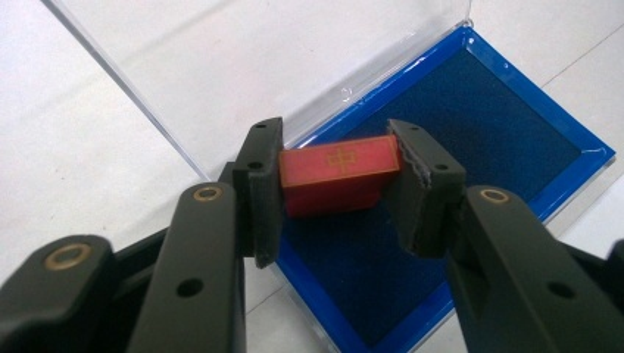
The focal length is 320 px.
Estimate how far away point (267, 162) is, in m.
0.076
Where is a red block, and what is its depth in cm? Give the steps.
Location: (339, 174)
Edges: (281, 186), (400, 167)
Size in pixels = √((400 - 281)² + (186 - 167)²) = 121 px
Actual size ≈ 3.0 cm
Distance = focal length × actual size / size in pixels = 320 × 3.0 / 121 = 7.9 cm
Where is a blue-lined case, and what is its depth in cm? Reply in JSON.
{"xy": [514, 138], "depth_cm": 13.2}
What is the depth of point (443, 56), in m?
0.142
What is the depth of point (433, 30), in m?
0.166
